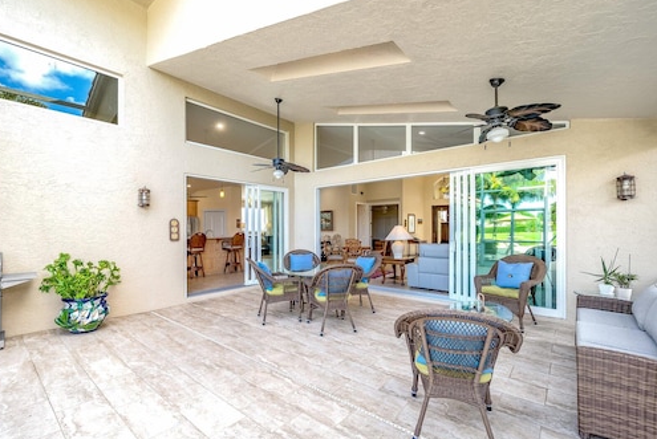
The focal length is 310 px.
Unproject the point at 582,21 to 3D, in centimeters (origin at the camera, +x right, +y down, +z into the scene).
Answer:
(199, -156, 254)

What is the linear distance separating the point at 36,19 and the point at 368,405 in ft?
19.6

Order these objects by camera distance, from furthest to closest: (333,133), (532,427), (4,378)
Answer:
(333,133) → (4,378) → (532,427)

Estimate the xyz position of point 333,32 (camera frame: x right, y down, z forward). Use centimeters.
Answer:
(4, -190, 321)

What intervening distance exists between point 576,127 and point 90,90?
7116 millimetres

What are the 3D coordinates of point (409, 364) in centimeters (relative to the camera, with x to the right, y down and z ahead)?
(79, 143, 310)

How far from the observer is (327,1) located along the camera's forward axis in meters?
2.83

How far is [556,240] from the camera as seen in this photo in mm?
4833

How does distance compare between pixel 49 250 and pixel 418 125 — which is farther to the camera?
pixel 418 125

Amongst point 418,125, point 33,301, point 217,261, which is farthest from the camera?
point 217,261

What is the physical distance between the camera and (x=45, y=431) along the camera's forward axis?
205 cm

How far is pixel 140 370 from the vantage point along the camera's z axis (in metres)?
2.92

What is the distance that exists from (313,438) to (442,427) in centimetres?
89

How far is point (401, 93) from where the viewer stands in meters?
4.52

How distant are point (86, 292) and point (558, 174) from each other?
682cm

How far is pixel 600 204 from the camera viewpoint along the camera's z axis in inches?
179

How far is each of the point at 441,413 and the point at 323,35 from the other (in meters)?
3.59

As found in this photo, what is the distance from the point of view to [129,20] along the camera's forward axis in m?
4.81

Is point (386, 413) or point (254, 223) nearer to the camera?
point (386, 413)

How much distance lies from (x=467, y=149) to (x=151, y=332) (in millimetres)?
5640

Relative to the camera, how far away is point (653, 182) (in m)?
4.25

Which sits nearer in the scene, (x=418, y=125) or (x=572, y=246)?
(x=572, y=246)

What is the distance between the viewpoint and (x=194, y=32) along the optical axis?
4.10 m
